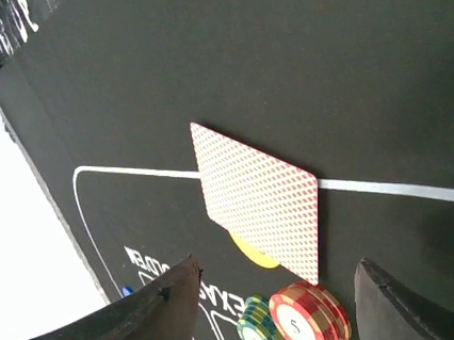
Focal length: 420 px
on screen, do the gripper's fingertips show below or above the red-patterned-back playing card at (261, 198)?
In the picture, the gripper's fingertips are below the red-patterned-back playing card at (261, 198).
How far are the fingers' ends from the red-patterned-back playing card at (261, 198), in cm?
About 6.1 centimetres from the red-patterned-back playing card at (261, 198).
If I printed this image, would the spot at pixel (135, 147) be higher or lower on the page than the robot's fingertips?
The spot at pixel (135, 147) is higher in the image.
